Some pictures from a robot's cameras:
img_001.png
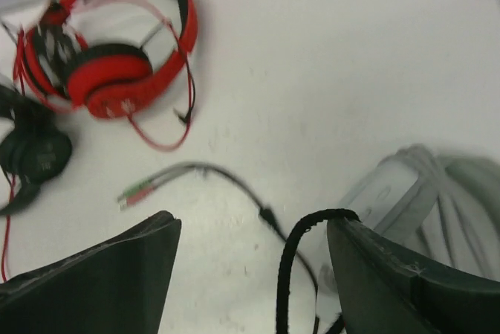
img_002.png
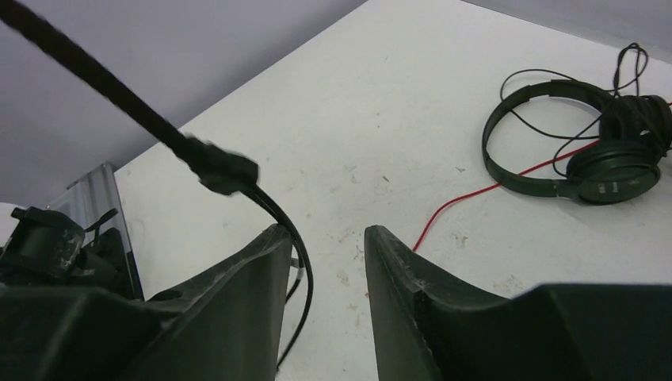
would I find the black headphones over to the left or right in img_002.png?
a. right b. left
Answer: a. right
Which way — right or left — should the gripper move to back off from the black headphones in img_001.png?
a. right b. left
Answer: a. right
